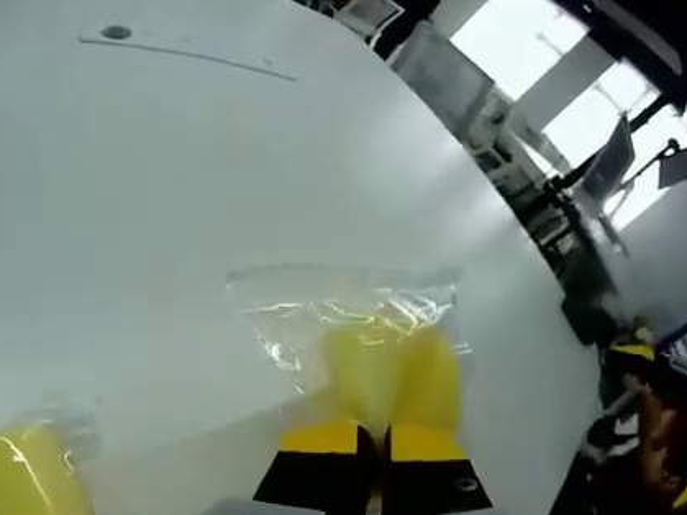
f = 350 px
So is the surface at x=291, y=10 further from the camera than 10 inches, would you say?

Yes

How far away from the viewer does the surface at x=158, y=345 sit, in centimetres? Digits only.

14.7

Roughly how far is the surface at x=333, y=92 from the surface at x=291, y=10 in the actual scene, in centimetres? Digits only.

43.9

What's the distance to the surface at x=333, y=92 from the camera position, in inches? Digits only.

17.8

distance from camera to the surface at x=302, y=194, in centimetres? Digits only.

27.8

